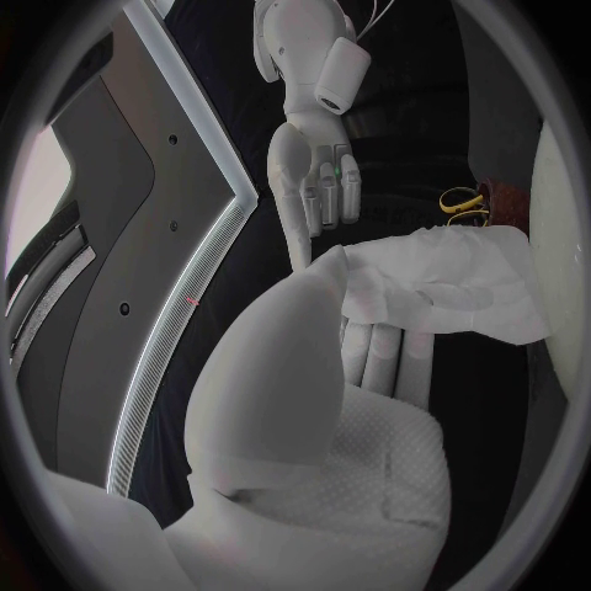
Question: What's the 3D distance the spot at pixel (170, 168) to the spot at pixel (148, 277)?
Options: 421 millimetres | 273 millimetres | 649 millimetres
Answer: 649 millimetres

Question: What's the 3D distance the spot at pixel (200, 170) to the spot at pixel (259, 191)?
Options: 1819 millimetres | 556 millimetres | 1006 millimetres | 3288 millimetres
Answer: 556 millimetres

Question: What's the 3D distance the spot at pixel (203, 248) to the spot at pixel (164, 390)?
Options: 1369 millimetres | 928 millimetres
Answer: 928 millimetres

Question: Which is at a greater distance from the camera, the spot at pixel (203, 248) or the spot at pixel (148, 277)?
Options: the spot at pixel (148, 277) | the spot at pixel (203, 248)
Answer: the spot at pixel (203, 248)

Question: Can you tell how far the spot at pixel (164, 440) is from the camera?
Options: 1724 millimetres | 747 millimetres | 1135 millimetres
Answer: 747 millimetres

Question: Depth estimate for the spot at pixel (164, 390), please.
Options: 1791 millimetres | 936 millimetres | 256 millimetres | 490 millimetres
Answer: 936 millimetres

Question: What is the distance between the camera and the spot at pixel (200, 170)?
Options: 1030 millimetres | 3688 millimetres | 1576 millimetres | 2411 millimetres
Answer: 1030 millimetres

